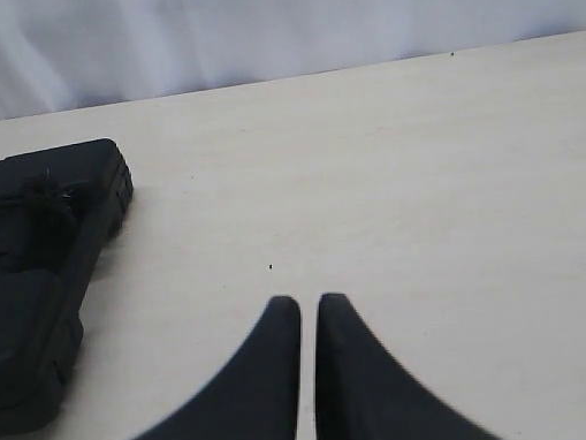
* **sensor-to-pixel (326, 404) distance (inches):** 3.8
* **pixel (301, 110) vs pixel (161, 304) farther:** pixel (301, 110)
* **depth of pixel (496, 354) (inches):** 12.6
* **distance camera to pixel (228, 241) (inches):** 17.6
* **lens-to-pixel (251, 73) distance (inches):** 25.7
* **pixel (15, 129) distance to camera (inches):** 26.5
